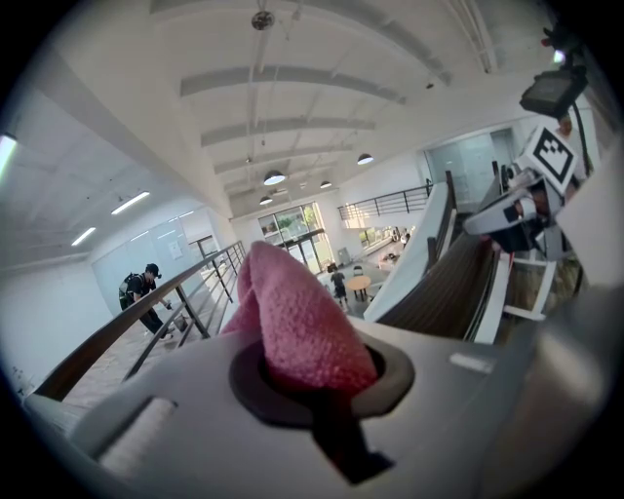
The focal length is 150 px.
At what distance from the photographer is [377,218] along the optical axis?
246.48 inches

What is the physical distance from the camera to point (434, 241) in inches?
99.83

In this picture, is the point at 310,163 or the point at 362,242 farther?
the point at 362,242

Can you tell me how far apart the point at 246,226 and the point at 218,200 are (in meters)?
3.099

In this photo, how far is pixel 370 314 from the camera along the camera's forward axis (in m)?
2.156

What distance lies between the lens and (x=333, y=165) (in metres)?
6.863

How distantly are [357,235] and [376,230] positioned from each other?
48.89 inches

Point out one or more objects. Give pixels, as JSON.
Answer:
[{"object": "cloth", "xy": [298, 327]}]

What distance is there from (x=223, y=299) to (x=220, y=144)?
3623 mm

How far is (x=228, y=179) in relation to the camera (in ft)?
16.019

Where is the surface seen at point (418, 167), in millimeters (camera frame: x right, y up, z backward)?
(3545, 2545, -3962)

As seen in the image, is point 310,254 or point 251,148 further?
point 310,254

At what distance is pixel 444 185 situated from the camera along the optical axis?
3083mm

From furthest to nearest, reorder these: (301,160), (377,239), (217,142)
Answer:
(377,239), (301,160), (217,142)

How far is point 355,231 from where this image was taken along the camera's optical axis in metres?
8.918

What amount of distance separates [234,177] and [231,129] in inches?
100.80

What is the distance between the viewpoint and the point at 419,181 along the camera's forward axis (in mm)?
4084

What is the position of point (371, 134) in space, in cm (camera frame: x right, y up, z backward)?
(220.7, 408.1, -452.3)
